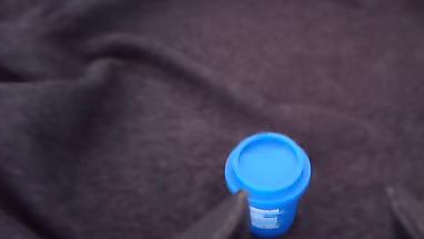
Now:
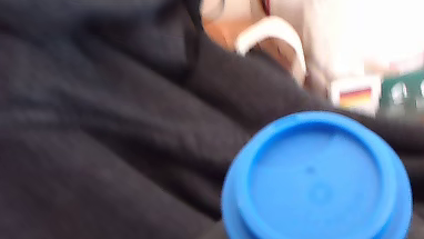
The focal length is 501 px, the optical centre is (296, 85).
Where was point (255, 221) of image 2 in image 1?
moved
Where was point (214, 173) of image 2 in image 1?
out of view
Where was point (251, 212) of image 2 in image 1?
moved
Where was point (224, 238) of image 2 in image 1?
on the gripper
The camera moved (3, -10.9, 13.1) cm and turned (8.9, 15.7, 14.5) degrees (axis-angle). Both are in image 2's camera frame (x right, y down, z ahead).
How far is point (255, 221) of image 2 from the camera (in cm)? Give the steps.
In image 1: it moved, so can't triangulate
Estimated depth ≈ 8.6 cm
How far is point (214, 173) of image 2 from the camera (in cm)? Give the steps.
In image 1: out of view, so can't triangulate
Estimated depth ≈ 27.7 cm
